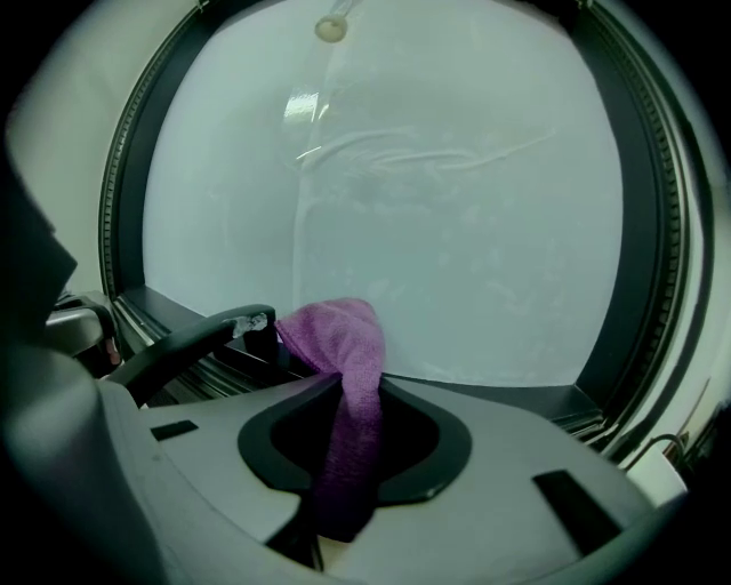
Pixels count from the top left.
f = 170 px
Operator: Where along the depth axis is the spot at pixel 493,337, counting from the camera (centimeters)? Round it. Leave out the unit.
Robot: 14
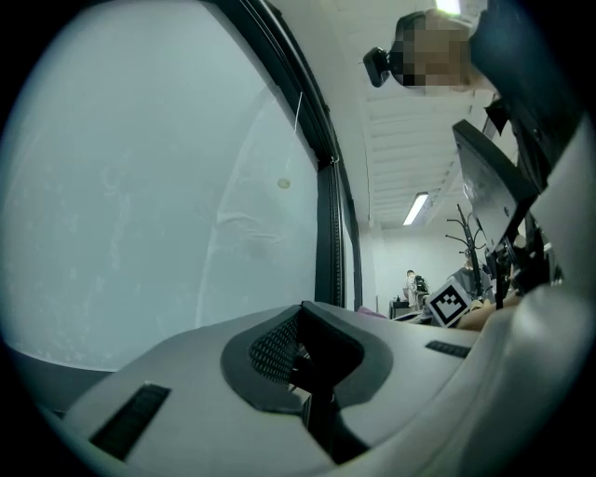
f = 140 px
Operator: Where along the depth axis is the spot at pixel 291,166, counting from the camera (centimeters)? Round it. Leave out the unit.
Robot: 38
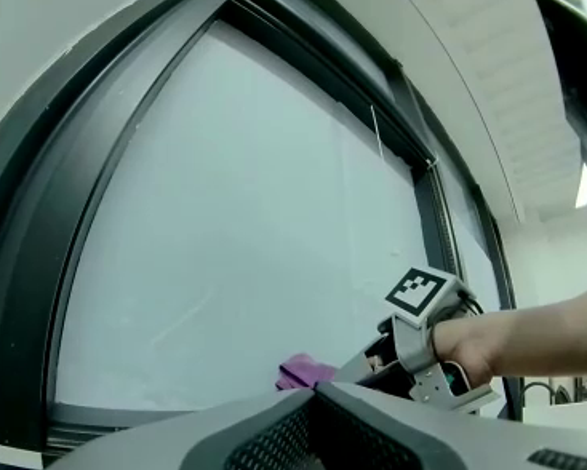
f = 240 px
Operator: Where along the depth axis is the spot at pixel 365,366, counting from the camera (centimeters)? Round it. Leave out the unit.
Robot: 22
